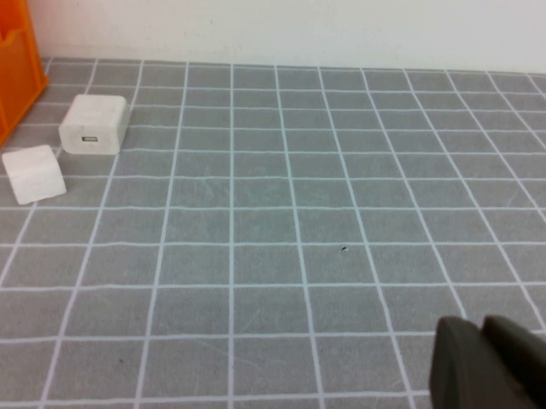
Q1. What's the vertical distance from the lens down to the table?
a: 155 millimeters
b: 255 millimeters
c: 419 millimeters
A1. b

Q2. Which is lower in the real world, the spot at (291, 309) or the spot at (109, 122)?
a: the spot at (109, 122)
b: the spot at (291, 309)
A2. b

